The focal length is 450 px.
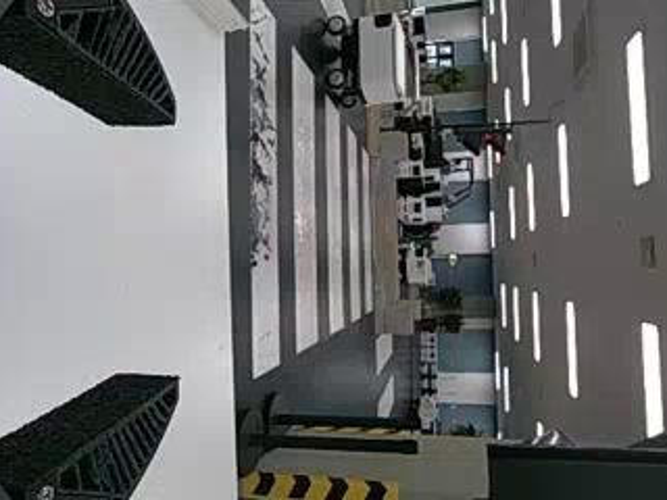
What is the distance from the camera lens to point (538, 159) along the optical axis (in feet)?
24.884

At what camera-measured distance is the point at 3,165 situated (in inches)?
12.81

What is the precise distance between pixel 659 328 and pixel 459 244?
10532mm

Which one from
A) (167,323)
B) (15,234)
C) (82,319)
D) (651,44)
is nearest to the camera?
(15,234)

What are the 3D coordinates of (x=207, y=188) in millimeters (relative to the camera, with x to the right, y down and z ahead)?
(-164, -80, 594)

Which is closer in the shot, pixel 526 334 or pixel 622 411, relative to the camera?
pixel 622 411

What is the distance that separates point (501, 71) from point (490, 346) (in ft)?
25.667

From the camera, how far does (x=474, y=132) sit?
6.332 meters

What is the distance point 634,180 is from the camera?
376.8 centimetres

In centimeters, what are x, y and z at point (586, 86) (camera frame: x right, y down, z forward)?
(288.4, -186.6, 502.6)

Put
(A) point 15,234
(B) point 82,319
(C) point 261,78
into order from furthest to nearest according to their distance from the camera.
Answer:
1. (C) point 261,78
2. (B) point 82,319
3. (A) point 15,234

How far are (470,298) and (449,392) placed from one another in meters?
2.924

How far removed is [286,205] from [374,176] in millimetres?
3996

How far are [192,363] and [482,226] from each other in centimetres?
1397.9

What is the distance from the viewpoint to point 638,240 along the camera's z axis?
3793 mm

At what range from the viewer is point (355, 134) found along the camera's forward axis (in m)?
5.634

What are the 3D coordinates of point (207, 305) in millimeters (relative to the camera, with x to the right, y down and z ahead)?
(-161, 71, 587)

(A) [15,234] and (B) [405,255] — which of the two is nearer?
(A) [15,234]

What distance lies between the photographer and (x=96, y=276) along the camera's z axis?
407 mm

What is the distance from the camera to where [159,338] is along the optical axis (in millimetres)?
490

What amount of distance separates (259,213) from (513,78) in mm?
8712

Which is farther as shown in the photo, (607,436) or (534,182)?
(534,182)

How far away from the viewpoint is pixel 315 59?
3.933 m
